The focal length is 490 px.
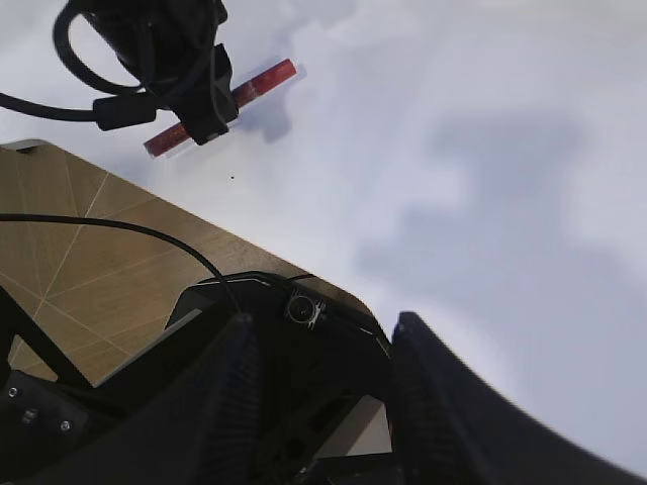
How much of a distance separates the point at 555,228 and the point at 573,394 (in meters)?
0.10

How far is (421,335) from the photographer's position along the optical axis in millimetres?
103

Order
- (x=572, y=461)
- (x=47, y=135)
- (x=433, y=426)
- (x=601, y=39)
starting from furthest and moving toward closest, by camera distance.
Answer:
1. (x=47, y=135)
2. (x=601, y=39)
3. (x=433, y=426)
4. (x=572, y=461)

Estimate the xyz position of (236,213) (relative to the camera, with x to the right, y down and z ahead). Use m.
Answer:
(-0.069, -0.008, 0.382)

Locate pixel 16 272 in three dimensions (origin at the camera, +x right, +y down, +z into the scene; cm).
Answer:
(-83.9, 13.1, 136.0)

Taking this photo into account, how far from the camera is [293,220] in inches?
14.57

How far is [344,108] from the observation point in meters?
0.38

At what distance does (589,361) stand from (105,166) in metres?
0.39

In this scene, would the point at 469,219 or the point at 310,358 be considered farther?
the point at 310,358

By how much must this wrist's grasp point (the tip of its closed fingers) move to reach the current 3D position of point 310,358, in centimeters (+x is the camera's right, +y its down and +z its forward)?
(-2.5, 21.3, 76.0)

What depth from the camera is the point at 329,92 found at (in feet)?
1.25

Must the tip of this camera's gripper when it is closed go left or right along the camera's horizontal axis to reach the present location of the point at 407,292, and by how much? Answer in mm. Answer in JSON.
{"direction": "right", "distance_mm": 58}

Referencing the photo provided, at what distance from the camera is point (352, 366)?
93.8cm

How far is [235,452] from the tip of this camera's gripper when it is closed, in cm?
3.6

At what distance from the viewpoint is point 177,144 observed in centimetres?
40.3

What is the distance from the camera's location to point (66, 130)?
432mm

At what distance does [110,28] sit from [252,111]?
176 millimetres

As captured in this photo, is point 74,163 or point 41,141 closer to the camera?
point 41,141

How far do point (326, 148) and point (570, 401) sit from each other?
23.4 cm

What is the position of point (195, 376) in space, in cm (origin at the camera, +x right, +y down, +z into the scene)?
(-2.3, 2.7, 8.8)

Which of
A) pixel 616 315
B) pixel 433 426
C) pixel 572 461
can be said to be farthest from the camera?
pixel 616 315

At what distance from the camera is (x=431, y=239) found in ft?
1.13

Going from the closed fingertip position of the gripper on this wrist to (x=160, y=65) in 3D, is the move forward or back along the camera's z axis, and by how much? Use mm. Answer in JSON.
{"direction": "forward", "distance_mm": 128}

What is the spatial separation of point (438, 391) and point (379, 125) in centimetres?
30.1

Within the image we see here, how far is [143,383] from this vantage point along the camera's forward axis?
60.9 centimetres

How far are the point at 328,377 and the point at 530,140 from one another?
2.067 feet

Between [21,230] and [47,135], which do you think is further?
[21,230]
